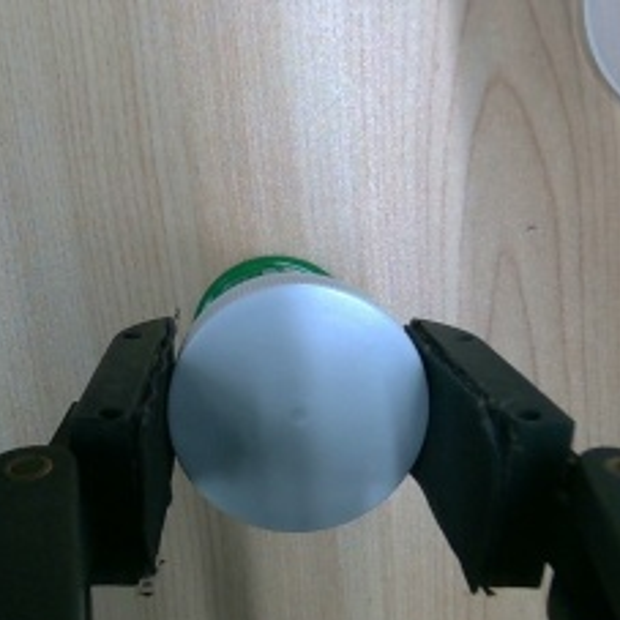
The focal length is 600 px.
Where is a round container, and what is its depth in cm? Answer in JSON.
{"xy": [299, 394], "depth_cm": 8.6}
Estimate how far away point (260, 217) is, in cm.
13.8
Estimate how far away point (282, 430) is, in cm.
8.7
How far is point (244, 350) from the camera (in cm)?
8.5
